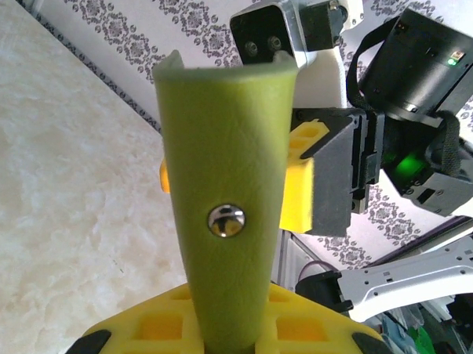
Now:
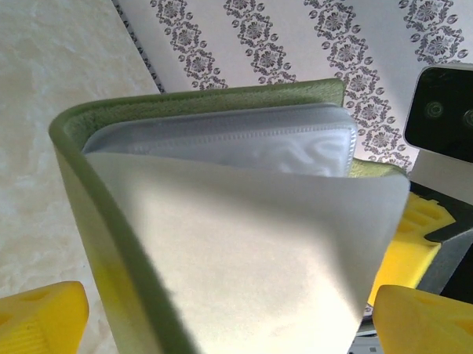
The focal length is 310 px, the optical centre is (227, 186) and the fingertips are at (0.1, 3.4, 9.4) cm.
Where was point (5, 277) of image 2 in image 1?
[30, 302]
